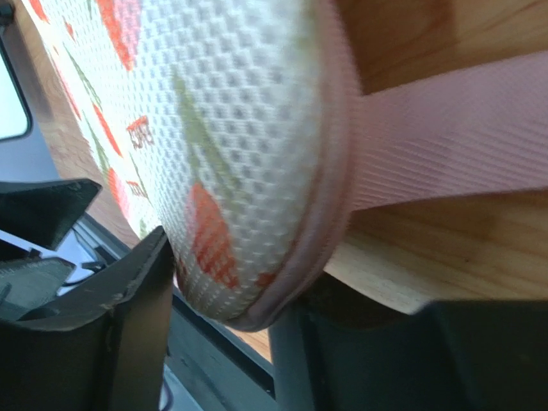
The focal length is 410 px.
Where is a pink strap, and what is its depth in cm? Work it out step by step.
Position in the image: (514, 124)
Edge pixels: (487, 64), (502, 191)
Size in the image = √((502 - 487)² + (191 - 64)²) = 128 px
Actual size ≈ 2.5 cm
Depth = focal length × actual size / size in the image = 410 × 2.5 / 128 = 8.0 cm
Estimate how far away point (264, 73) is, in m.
0.07
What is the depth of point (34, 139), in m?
0.66
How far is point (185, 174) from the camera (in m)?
0.10
